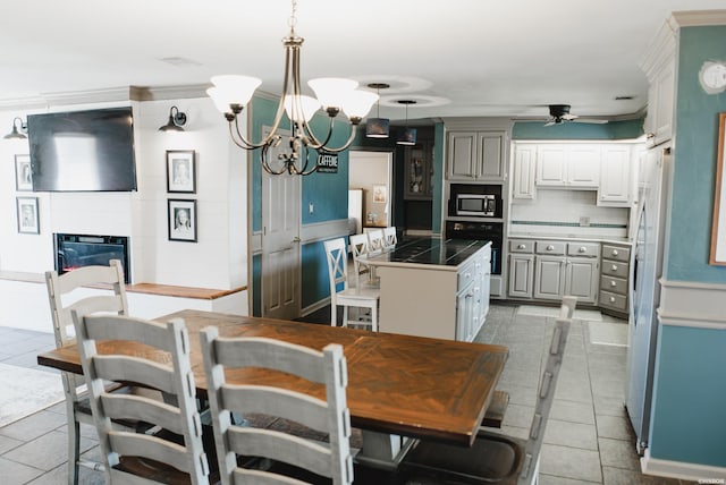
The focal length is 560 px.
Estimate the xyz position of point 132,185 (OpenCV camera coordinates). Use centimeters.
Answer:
(-215, -53, 516)

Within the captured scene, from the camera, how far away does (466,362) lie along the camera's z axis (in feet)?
7.70

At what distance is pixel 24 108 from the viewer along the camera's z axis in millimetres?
5914

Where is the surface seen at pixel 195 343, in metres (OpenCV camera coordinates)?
(-0.77, 0.47, 2.56)

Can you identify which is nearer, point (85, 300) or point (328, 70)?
point (85, 300)

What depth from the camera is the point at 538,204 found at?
7.60 m

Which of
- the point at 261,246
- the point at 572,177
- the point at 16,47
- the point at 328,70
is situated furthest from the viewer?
the point at 572,177

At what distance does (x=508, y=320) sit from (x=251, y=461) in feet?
15.9

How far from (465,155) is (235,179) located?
3396 millimetres

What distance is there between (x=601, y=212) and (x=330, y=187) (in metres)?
3.57

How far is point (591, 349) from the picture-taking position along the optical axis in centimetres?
532

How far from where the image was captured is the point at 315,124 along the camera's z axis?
6328 mm

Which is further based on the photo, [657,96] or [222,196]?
[222,196]

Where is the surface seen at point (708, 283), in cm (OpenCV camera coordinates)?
(178, 21, 287)

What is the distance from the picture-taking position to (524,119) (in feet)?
23.3

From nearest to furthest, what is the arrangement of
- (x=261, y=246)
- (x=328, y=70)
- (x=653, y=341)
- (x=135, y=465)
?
(x=135, y=465) → (x=653, y=341) → (x=328, y=70) → (x=261, y=246)

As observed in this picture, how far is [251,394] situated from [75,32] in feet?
8.98

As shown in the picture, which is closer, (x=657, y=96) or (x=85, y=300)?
(x=85, y=300)

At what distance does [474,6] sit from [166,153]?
3409mm

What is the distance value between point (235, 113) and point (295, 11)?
25.4 inches

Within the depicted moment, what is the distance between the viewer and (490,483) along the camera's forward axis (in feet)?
6.38

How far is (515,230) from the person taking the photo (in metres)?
7.68

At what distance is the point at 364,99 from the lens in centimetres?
269
